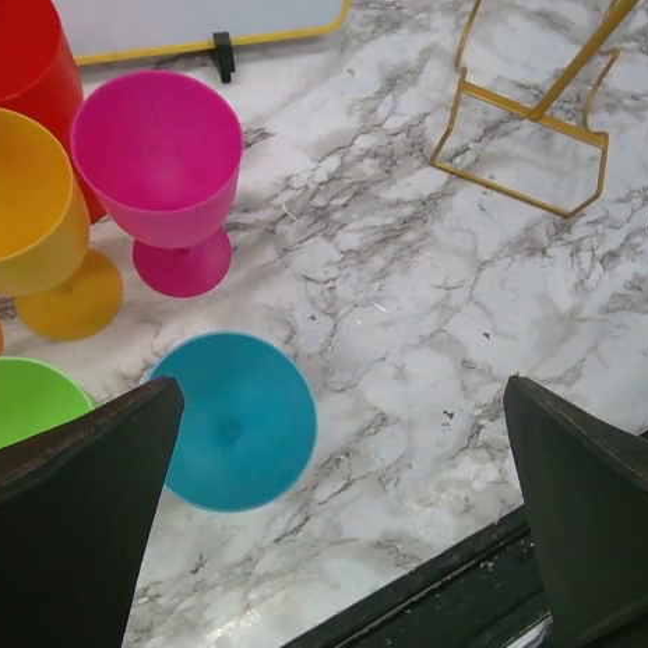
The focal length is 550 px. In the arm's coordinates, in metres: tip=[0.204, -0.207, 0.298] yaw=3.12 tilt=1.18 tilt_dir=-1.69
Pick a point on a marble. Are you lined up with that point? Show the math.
Marble: at (414, 288)
Spot straight below the gripper: (269, 451)
Gap right in the picture ≈ 0.117 m
Gap up in the picture ≈ 0.139 m
Picture right, in the arm's axes = (cos(yaw), sin(yaw)) = (cos(3.12), sin(3.12)) = (-1.000, 0.022)
Picture up, in the arm's axes = (-sin(yaw), cos(yaw)) = (-0.022, -1.000)
Move = gap right × picture right + gap up × picture up = 0.117 × (-1.000, 0.022) + 0.139 × (-0.022, -1.000) = (-0.120, -0.136) m
Goal = tip + move = (0.204, -0.207) + (-0.120, -0.136) = (0.084, -0.343) m
Length of the move = √((-0.120)² + (-0.136)²) = 0.181 m
Lined up (within 0.02 m)? 0.181 ≥ 0.02, so no
